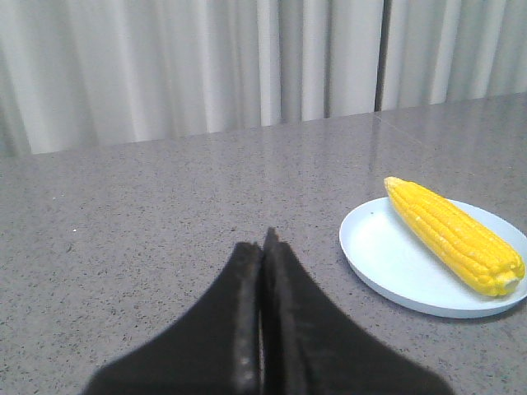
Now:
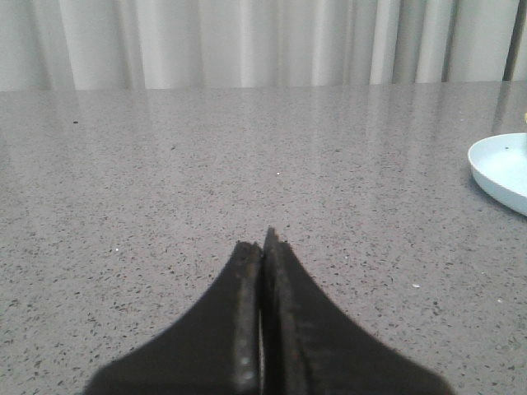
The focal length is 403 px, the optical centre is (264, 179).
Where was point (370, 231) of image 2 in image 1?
hidden
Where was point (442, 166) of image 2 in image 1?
[322, 240]
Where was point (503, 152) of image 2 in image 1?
[369, 216]
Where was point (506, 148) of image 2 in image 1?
[372, 213]
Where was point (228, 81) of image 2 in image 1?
[122, 138]
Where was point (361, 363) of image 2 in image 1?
on the gripper
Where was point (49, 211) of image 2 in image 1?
out of view
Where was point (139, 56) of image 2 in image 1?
[19, 124]
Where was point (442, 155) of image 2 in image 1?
[322, 225]
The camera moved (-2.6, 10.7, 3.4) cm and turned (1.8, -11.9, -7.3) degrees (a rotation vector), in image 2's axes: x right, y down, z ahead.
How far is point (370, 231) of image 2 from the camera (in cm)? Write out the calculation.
Match in image 1: hidden, so can't triangulate
Estimated depth ≈ 28.6 cm
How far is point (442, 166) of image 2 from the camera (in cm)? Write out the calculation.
Match in image 1: (322, 240)
Lens distortion: small
With the camera's turn undone = (322, 240) rotated by (-1.8, 11.9, 7.3) degrees = (402, 269)
Shift in y = 269 − 166 = 103 px
Pixels from centre = 269 − 179 = 90 px
Depth = (focal length × move down − pixels from centre × move ahead) / shift = (403 × 10.7 − 90 × 3.4) / 103 = (4312.1 − 306) / 103 = 4006.1 / 103 = 38.9 cm
